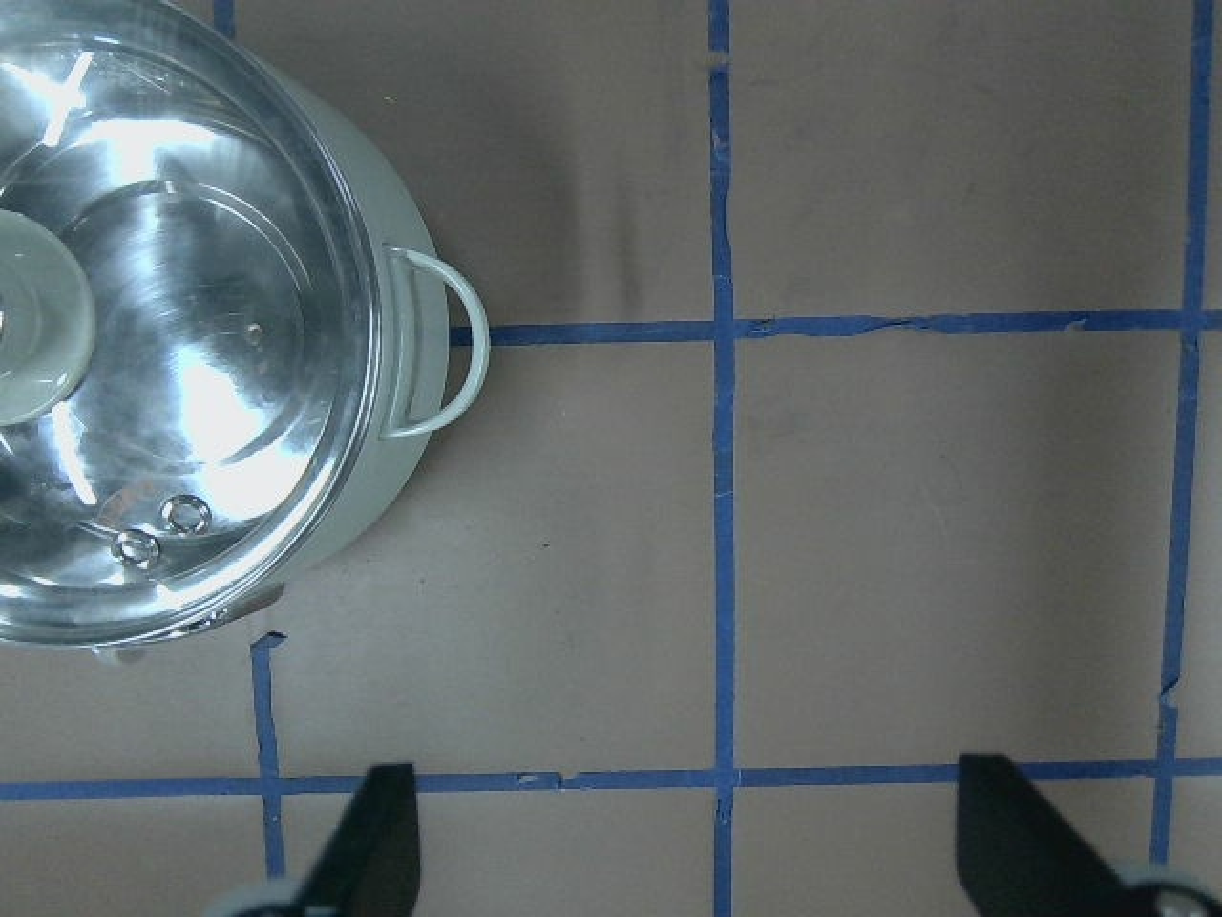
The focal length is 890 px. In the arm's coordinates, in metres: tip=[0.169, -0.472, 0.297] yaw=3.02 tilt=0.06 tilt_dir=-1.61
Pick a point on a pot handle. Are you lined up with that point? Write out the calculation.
Pot handle: at (422, 262)
Going straight down, the gripper lands at: (643, 538)
Offset right in the picture ~ -0.082 m
Offset up in the picture ~ 0.123 m
Picture right, in the arm's axes = (cos(yaw), sin(yaw)) = (cos(3.02), sin(3.02)) = (-0.993, 0.121)
Picture up, in the arm's axes = (-sin(yaw), cos(yaw)) = (-0.121, -0.993)
Move = offset right * picture right + offset up * picture up = -0.082 * (-0.993, 0.121) + 0.123 * (-0.121, -0.993) = (0.067, -0.132) m
Target = tip + move = (0.169, -0.472) + (0.067, -0.132) = (0.236, -0.604) m
Distance to move = sqrt(0.067**2 + (-0.132)**2) = 0.148 m
Lined up (within 0.02 m)? 0.148 >= 0.02, so no
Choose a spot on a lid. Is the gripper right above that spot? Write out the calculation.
Lid: at (188, 310)
Going straight down, the gripper lands at: (643, 538)
Offset right in the picture ~ -0.210 m
Offset up in the picture ~ 0.117 m
Picture right, in the arm's axes = (cos(yaw), sin(yaw)) = (cos(3.02), sin(3.02)) = (-0.993, 0.121)
Picture up, in the arm's axes = (-sin(yaw), cos(yaw)) = (-0.121, -0.993)
Move = offset right * picture right + offset up * picture up = -0.210 * (-0.993, 0.121) + 0.117 * (-0.121, -0.993) = (0.194, -0.142) m
Target = tip + move = (0.169, -0.472) + (0.194, -0.142) = (0.363, -0.614) m
Distance to move = sqrt(0.194**2 + (-0.142)**2) = 0.240 m
Lined up (within 0.02 m)? 0.240 >= 0.02, so no
